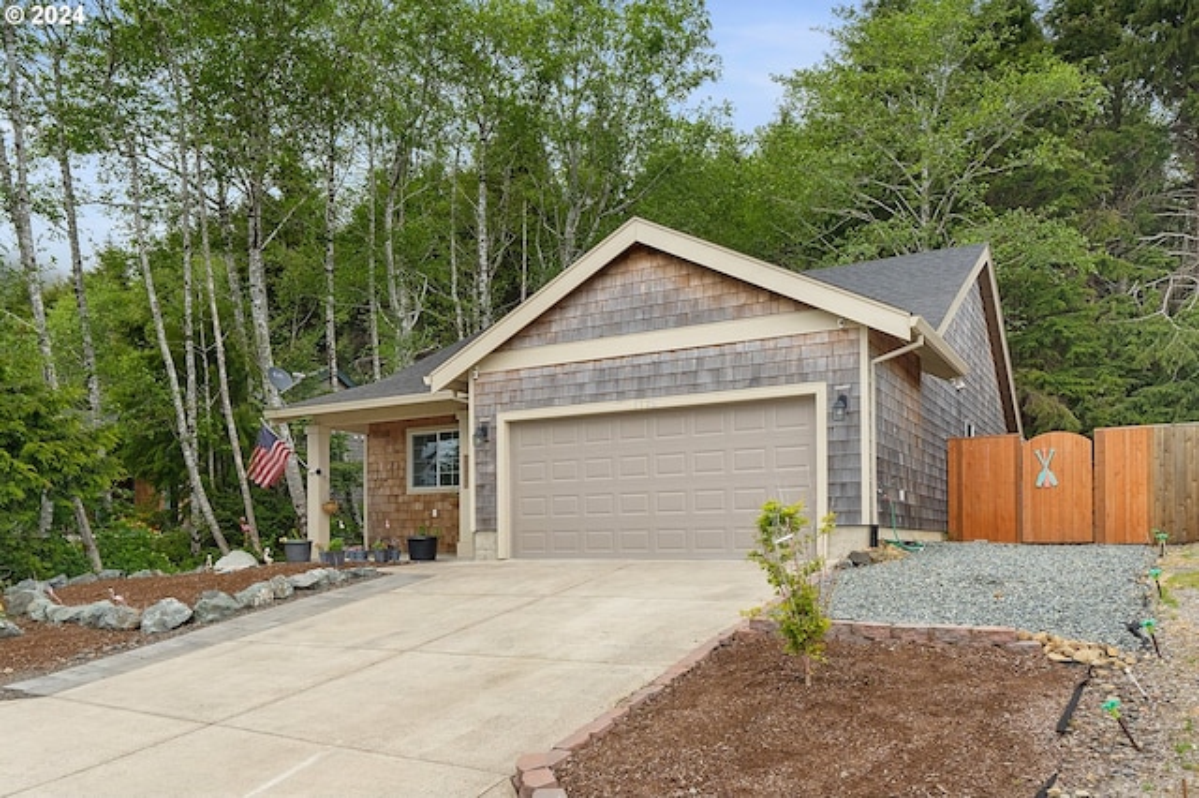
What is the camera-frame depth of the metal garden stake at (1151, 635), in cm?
541.4
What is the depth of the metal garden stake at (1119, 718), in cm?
396.4
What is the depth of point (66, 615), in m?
8.852
